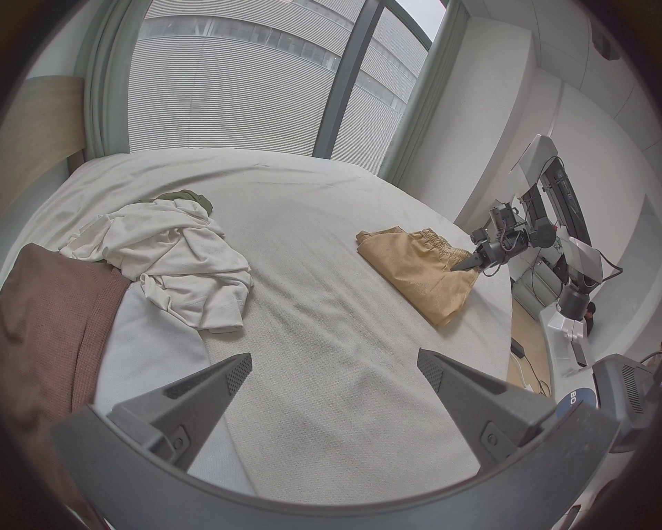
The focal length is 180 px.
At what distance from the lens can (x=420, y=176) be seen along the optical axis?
1740 mm

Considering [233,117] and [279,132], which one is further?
[279,132]

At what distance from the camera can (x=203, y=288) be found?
0.555 feet

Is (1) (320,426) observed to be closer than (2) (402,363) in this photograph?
Yes

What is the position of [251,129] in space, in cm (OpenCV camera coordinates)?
(-51.8, -89.4, 93.6)

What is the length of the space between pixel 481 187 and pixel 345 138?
155.0 centimetres

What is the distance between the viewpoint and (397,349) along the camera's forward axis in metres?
0.219

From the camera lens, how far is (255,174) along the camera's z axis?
1.746 ft

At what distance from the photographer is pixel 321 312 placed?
23.1cm

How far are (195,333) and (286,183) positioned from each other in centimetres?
51.7

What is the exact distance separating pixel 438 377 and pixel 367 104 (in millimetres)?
1785

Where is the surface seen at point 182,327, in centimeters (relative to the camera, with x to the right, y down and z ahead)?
(-14.7, 6.3, 13.9)

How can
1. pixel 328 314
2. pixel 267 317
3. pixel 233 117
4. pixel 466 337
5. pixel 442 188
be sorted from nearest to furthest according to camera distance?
pixel 267 317, pixel 328 314, pixel 466 337, pixel 233 117, pixel 442 188

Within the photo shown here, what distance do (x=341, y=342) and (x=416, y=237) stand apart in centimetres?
33.1

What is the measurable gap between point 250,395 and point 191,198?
0.346m

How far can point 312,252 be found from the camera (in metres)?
0.319

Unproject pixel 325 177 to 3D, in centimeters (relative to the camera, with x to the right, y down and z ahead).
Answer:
(-2.3, -38.6, 73.9)

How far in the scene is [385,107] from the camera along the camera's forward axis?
124.4 centimetres

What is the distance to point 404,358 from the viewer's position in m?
0.210

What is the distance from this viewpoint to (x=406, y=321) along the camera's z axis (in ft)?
0.856

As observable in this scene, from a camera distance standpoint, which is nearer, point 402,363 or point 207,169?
point 402,363

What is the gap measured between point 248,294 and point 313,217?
26.0cm

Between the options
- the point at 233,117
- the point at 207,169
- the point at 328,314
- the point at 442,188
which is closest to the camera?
the point at 328,314
